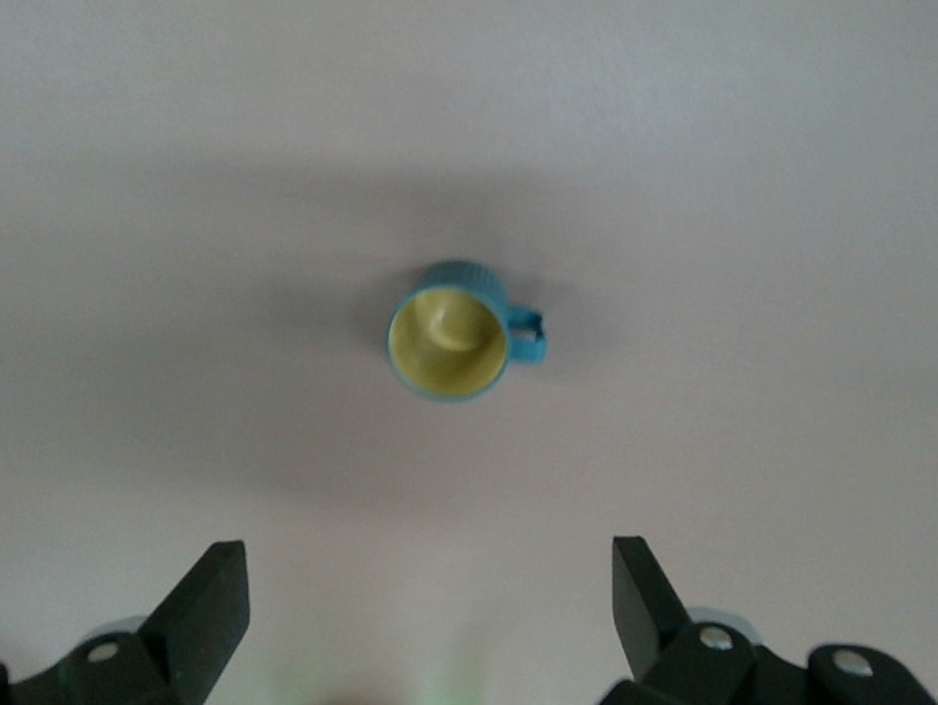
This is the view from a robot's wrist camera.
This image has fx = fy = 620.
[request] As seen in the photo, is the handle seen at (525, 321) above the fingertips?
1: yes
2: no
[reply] 1: yes
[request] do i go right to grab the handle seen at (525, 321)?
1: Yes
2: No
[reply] 1: Yes
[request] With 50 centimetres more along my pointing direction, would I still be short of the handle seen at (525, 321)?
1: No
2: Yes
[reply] 1: No
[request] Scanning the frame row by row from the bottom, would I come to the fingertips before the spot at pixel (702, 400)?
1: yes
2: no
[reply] 1: yes
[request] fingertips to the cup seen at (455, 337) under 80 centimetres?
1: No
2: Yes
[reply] 2: Yes
